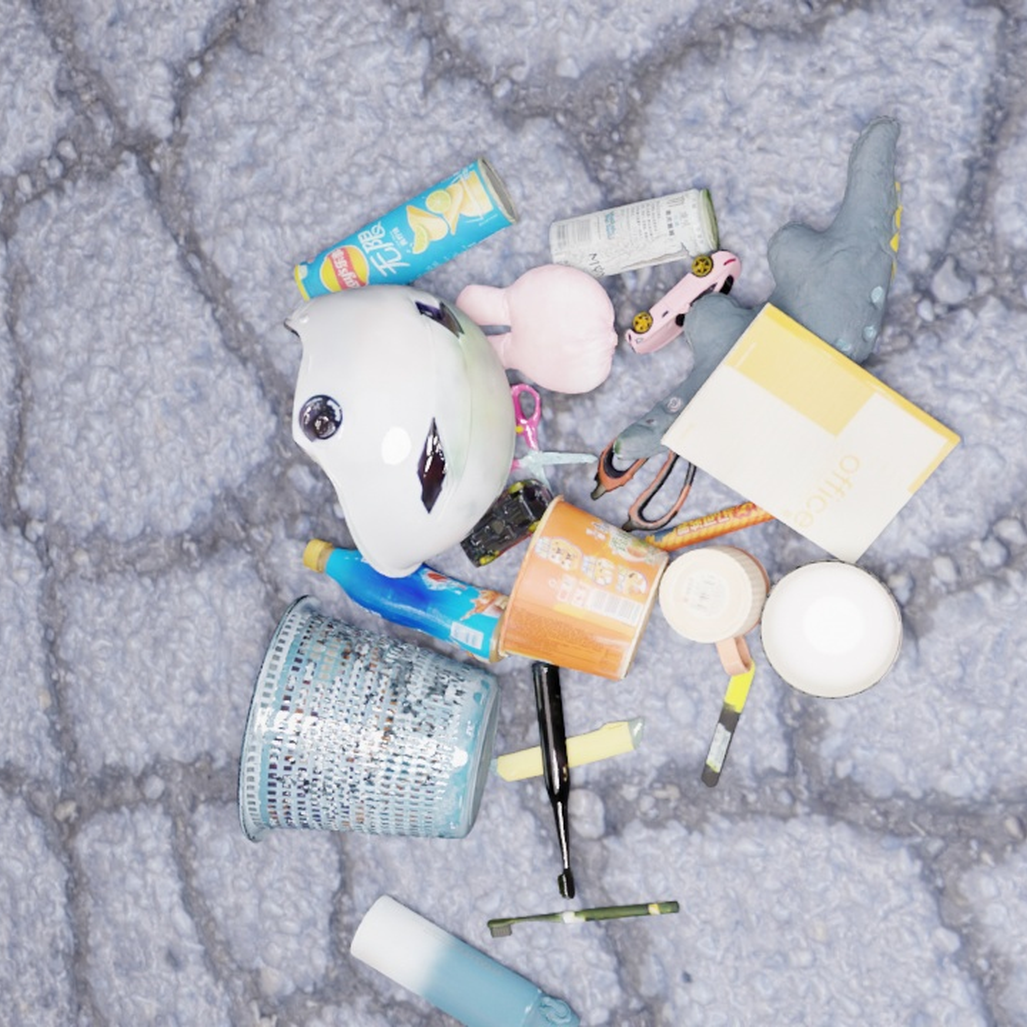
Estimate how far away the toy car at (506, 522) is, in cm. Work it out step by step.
Edges: (542, 482), (473, 565)
True span ≈ 10.0 cm
Span in the image = sqrt((542 - 473)^2 + (565 - 482)^2) = 108 px
Focal length ≈ 1310 px
Depth = focal length * true span / span in the image = 1310 * 10.0 / 108 = 121.3 cm
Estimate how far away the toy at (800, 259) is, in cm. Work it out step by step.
Edges: (898, 183), (618, 469)
True span ≈ 34.0 cm
Span in the image = sqrt((898 - 618)^2 + (469 - 183)^2) = 400 px
Depth = focal length * true span / span in the image = 1310 * 34.0 / 400 = 111.3 cm
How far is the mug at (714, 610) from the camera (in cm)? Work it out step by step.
Edges: (732, 546), (732, 675)
True span ≈ 11.1 cm
Span in the image = 675 - 546 = 129 px
Depth = focal length * true span / span in the image = 1310 * 11.1 / 129 = 112.7 cm
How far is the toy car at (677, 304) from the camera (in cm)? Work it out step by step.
Edges: (632, 350), (734, 253)
True span ≈ 12.5 cm
Span in the image = sqrt((734 - 632)^2 + (350 - 253)^2) = 141 px
Depth = focal length * true span / span in the image = 1310 * 12.5 / 141 = 116.1 cm
